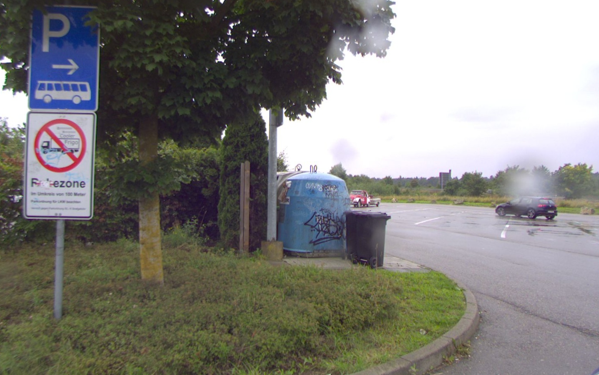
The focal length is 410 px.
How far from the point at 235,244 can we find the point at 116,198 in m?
4.12

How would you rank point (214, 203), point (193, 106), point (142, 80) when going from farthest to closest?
point (214, 203)
point (193, 106)
point (142, 80)

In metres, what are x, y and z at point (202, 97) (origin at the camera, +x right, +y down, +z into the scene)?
(-0.90, -0.80, 3.77)

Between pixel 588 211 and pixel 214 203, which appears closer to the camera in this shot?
pixel 214 203

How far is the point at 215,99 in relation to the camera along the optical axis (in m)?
4.09

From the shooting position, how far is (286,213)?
8.31 meters

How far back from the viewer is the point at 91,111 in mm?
3441

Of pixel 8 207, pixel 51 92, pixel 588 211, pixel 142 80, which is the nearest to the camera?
pixel 8 207

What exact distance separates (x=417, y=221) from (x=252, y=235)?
13.8 metres

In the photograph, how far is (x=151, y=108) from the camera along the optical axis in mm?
3940

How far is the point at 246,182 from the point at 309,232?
5.08 ft

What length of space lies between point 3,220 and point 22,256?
3.29 metres

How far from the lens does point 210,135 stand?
4722 millimetres

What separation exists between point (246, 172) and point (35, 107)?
16.1ft

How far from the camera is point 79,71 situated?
11.2ft

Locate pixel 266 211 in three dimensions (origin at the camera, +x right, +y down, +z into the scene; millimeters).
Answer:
(-684, 463, 8460)

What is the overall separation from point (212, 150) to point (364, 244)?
4295mm

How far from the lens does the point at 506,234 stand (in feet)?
49.2

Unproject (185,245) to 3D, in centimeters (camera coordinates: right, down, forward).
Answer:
(-203, 99, 724)

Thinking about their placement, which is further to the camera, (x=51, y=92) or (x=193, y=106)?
(x=193, y=106)

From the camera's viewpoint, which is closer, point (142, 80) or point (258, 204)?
point (142, 80)

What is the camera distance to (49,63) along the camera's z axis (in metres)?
3.37

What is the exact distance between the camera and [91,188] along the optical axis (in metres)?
3.43
